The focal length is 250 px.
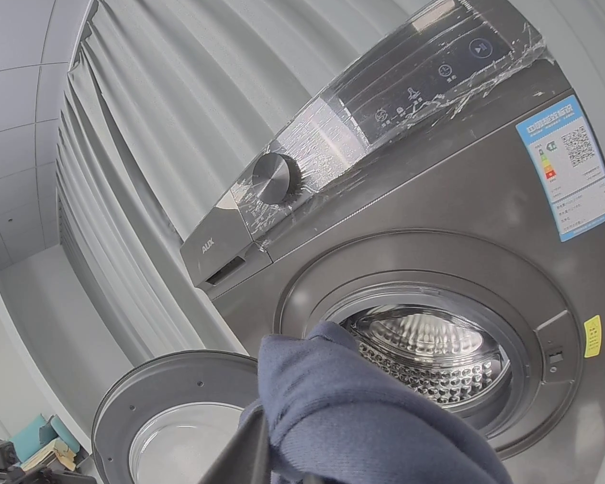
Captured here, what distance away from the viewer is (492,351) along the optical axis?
0.475 metres

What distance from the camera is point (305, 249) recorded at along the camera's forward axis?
308 millimetres

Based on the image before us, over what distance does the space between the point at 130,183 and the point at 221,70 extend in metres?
0.814

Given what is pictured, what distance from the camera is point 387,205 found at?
242 millimetres

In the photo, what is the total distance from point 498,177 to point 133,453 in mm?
621

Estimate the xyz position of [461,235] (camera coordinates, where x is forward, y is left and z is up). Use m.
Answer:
(0.219, -0.152, 0.009)

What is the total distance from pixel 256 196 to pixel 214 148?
80.2 cm

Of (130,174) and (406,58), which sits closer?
(406,58)

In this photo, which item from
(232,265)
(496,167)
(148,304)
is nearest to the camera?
(496,167)

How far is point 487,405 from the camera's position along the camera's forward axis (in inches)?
11.44

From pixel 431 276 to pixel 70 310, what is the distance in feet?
15.069

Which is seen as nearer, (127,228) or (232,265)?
(232,265)

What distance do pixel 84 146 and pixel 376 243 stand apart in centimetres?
198.9

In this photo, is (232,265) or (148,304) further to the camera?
(148,304)

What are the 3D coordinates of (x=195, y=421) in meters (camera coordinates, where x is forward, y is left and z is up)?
(0.313, 0.170, -0.286)

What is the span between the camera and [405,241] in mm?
250

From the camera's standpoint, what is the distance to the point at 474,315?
233 mm

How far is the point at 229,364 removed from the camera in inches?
14.30

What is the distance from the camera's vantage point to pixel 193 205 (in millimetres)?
1135

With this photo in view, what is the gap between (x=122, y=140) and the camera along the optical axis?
1.250 m

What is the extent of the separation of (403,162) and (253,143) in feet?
2.552

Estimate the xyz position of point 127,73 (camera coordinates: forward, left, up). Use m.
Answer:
(1.075, 0.951, 0.987)

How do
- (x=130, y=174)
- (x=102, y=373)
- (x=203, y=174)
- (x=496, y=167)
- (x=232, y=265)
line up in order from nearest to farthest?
(x=496, y=167), (x=232, y=265), (x=203, y=174), (x=130, y=174), (x=102, y=373)
